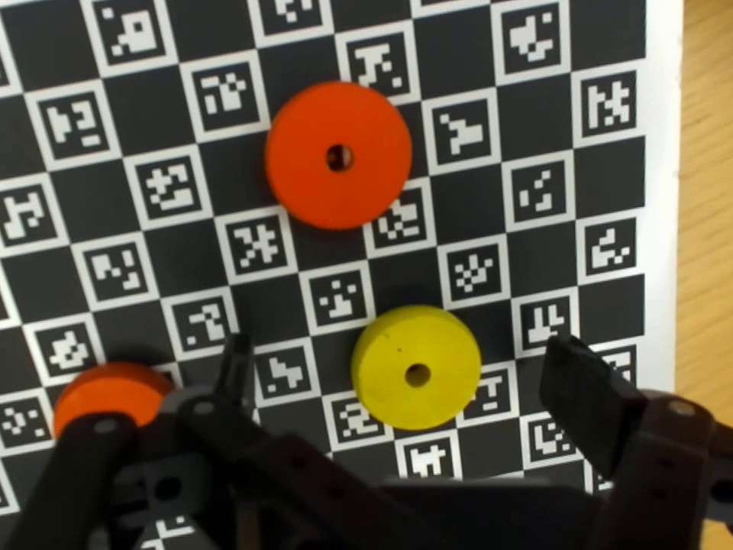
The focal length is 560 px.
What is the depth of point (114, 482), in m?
0.097
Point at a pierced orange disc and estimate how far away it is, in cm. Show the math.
Position in the image: (339, 142)
Edges: (313, 224), (362, 87)
Apparent span = sqrt((362 - 313)^2 + (224 - 87)^2) = 145 px
Physical span: about 3.5 cm
Depth = focal length * physical span / apparent span = 560 * 3.5 / 145 = 13.5 cm
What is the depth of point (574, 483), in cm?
18.4
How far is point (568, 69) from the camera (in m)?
0.146
